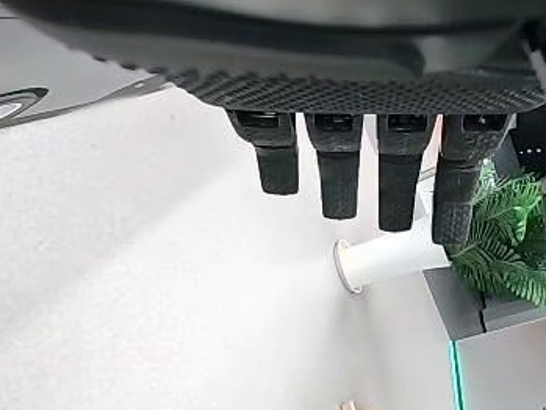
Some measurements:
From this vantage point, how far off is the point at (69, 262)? about 841 millimetres
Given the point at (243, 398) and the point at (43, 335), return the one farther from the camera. the point at (243, 398)
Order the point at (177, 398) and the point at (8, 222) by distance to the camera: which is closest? the point at (8, 222)
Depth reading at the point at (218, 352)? about 1067 millimetres
